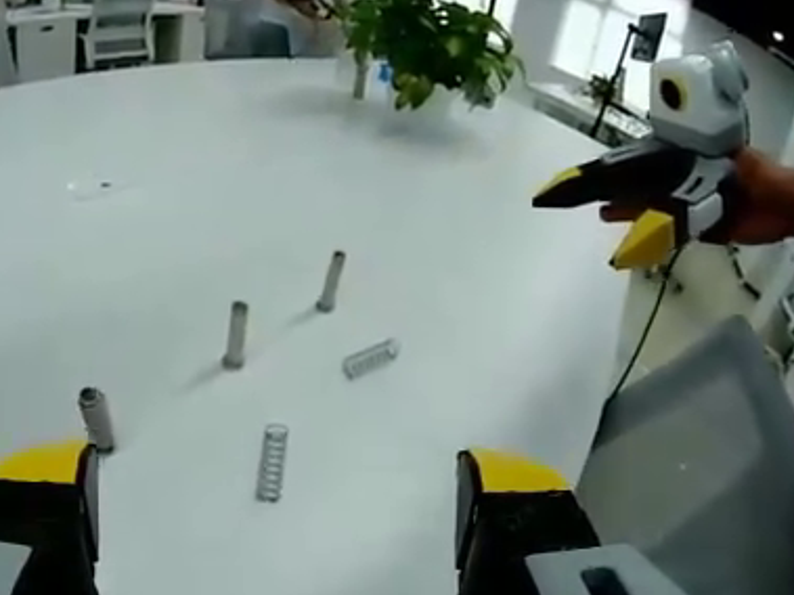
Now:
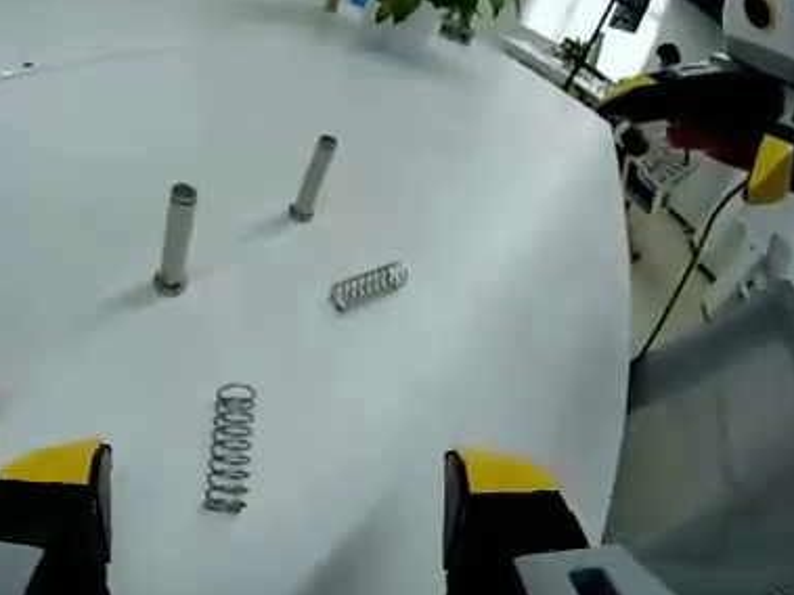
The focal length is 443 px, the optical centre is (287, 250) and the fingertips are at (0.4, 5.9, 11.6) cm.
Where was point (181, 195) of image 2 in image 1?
[241, 310]
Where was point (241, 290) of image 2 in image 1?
[282, 366]
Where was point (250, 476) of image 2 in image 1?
[285, 480]
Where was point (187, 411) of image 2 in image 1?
[245, 446]
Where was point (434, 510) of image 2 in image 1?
[443, 516]
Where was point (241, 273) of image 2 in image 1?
[282, 353]
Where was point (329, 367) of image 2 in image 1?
[345, 419]
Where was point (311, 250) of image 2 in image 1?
[330, 334]
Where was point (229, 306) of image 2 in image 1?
[274, 378]
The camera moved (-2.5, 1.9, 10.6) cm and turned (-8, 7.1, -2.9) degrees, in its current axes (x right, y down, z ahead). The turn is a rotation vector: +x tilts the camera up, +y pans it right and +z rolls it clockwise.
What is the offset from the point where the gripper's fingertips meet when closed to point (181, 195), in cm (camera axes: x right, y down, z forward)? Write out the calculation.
Same point in image 1: (241, 310)
Lens distortion: small
With the camera's turn undone = (241, 310) rotated by (8, -7.1, 2.9) degrees = (184, 245)
Parallax in y = 245 - 195 = 50 px
Pixels from centre = 245 - 250 = -5 px
Depth = (focal length * move down - pixels from centre * move ahead) / parallax = (443 * 1.9 - (-5) * 10.6) / 50 = (841.7 - (-53)) / 50 = 894.7 / 50 = 17.9 cm
Right of the camera = (x - centre x) * depth / focal length = (181 - 287) * 17.9 / 443 = -4.3 cm
Down from the camera = (y - centre y) * depth / focal length = (195 - 250) * 17.9 / 443 = -2.2 cm
From the fingertips = (right, down, depth) - fingertips = (-4.3, -2.2, 17.9) - (0.4, 5.9, 11.6) = (-4.7, -8.1, 6.3) cm
Between the fingers? no
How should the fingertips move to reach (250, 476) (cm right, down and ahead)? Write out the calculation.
Same point in image 1: (285, 480)
Lens distortion: too large to triangulate
Depth by eye ~ 15.5 cm
Right of the camera ~ -1.4 cm
Down from the camera ~ 8.7 cm
From the fingertips = (right, down, depth) - fingertips = (-1.4, 8.7, 15.5) - (0.4, 5.9, 11.6) = (-1.8, 2.8, 3.9) cm
Between the fingers? no
